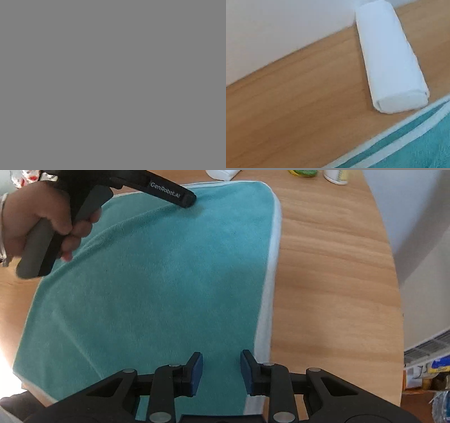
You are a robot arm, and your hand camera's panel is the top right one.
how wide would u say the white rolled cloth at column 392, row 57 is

4.2 centimetres

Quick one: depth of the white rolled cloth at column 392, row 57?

21.2 centimetres

